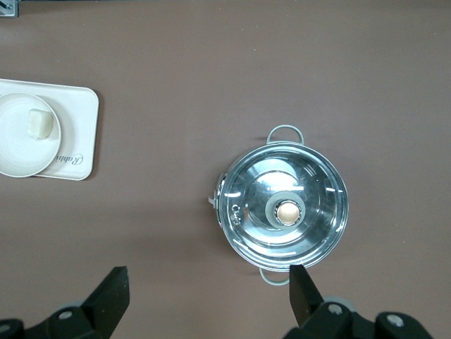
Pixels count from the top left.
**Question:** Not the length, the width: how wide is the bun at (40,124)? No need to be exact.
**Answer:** About 0.06 m

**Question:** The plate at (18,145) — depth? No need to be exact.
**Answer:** About 0.65 m

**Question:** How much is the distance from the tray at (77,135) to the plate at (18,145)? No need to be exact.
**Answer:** About 0.15 m

